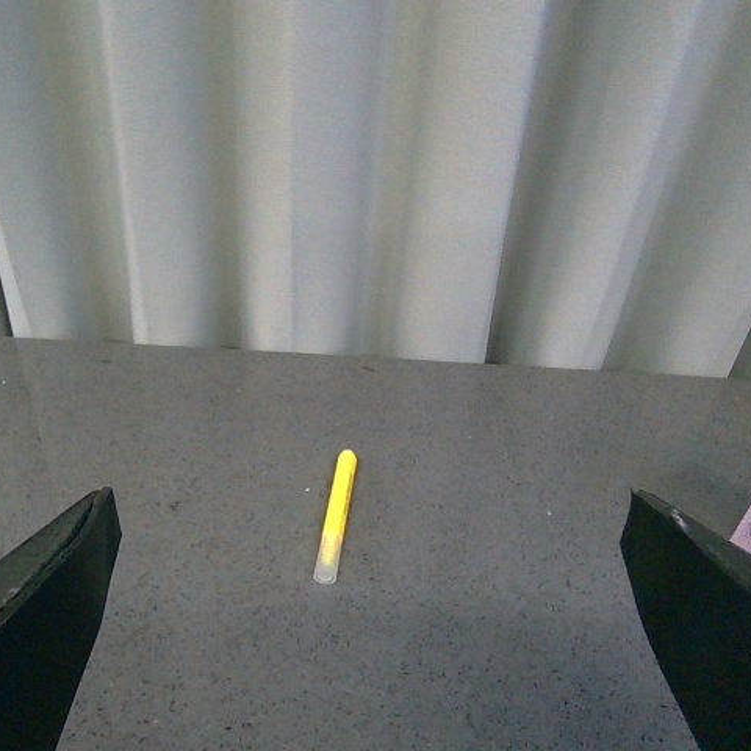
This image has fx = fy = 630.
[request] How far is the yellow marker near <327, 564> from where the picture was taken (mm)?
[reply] The depth is 427mm.
